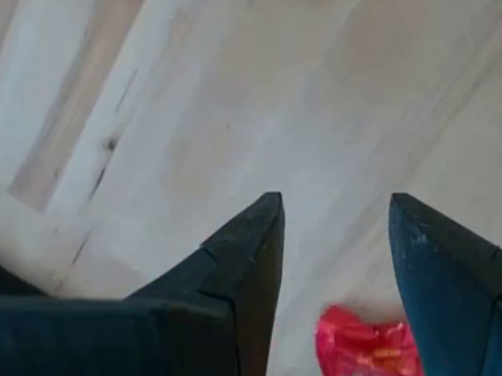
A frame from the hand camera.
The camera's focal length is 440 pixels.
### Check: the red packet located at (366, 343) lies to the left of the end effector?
No

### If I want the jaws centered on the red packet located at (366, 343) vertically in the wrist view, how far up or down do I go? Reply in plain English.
Just 4.9 in down.

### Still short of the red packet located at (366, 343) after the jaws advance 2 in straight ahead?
Yes

